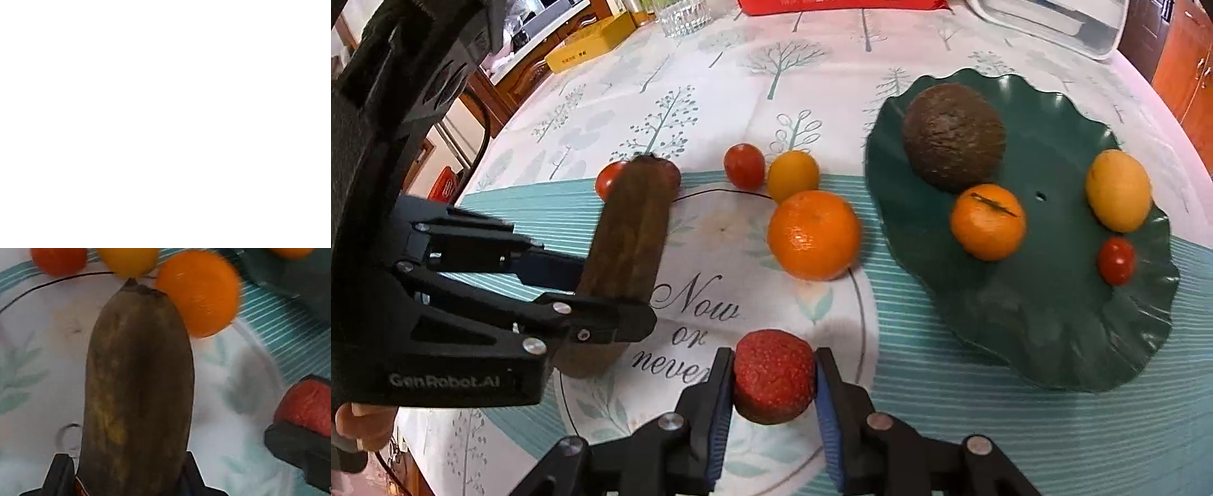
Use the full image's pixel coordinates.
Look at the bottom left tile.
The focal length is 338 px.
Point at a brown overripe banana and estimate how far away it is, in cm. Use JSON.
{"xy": [135, 402], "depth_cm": 8.8}
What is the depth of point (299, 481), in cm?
17.6
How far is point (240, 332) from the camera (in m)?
0.188
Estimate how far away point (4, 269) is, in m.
0.171
